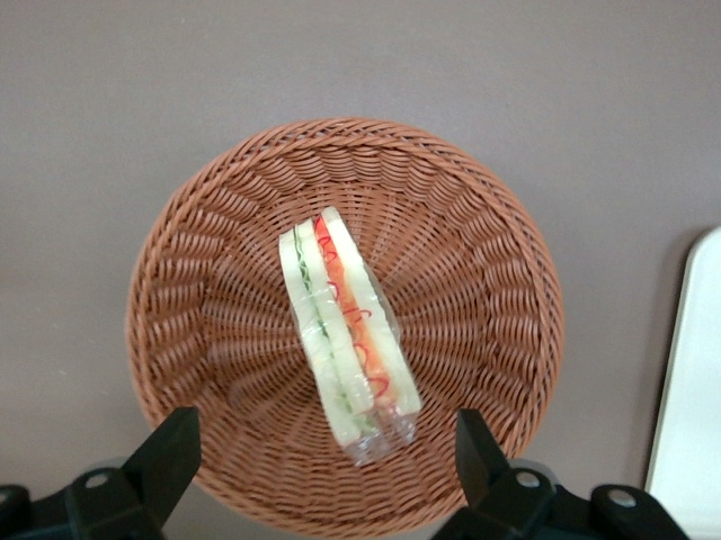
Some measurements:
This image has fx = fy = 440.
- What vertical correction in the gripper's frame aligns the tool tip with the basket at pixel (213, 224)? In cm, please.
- Up by 6.4 cm.
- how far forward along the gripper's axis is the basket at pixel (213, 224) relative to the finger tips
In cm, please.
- 14.7 cm.
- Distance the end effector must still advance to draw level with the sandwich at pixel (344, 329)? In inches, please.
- 3.3 in.
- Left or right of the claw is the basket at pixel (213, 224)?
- Left.
